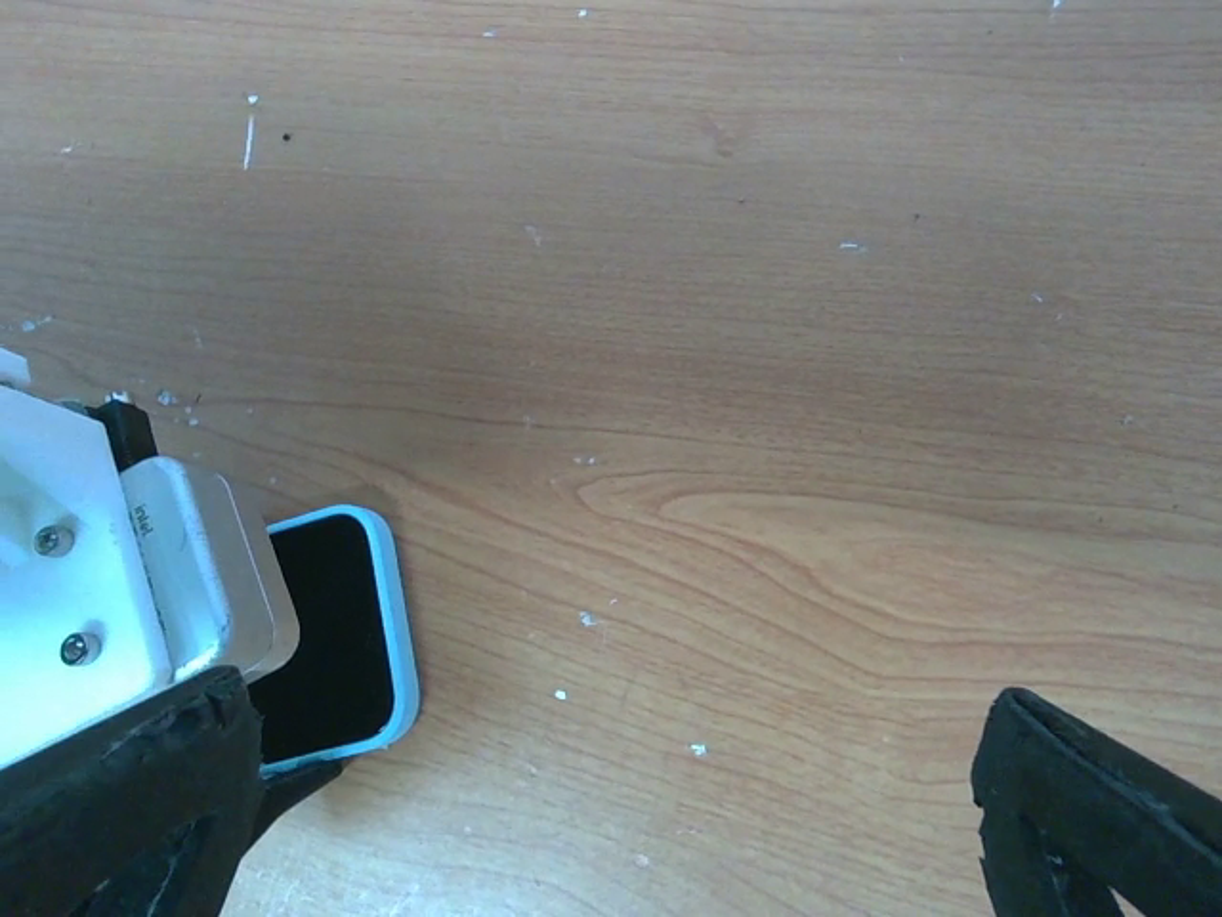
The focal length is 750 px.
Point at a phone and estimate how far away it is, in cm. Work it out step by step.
Pixel: (340, 698)
Edge pixels: (305, 514), (345, 755)
Size in the image = √((345 - 305)² + (755 - 514)²) = 244 px
Actual size ≈ 7.5 cm
Distance from the camera = focal length × actual size / size in the image = 750 × 7.5 / 244 = 23.1 cm
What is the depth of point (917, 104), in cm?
22.9
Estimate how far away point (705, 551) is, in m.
0.218
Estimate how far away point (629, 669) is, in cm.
21.6
